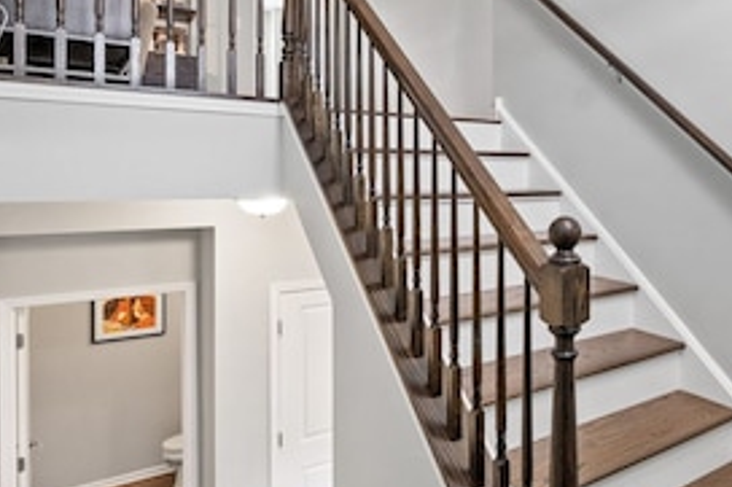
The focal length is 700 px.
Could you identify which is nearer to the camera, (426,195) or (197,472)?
(426,195)

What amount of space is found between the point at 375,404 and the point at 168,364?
5.37 m

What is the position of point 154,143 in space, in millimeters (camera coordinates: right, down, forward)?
(-668, -352, 2652)

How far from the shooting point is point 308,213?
103 inches

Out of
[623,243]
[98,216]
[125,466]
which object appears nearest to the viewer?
[623,243]

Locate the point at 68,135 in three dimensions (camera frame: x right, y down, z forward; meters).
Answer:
(-0.89, -0.36, 2.56)

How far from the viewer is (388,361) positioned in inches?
80.0

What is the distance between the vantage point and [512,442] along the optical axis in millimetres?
1945

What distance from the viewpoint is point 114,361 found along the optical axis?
7007mm

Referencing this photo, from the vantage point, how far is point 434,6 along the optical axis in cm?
530

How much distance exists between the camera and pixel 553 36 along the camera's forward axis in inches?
116

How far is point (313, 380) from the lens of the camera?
5.04 metres

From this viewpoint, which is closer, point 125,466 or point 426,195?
point 426,195

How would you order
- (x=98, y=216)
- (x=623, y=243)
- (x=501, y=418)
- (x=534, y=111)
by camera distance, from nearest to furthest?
(x=501, y=418)
(x=623, y=243)
(x=534, y=111)
(x=98, y=216)

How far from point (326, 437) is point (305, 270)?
1.19 meters

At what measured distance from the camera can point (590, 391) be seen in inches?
82.9

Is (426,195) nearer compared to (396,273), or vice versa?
(396,273)

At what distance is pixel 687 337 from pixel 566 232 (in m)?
1.35

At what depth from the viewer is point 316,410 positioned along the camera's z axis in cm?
507

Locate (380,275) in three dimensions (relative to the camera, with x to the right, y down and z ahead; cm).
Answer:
(7, 9, 216)

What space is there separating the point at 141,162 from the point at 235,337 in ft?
7.37

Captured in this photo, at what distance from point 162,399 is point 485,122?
487 cm

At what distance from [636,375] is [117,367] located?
5.66 metres
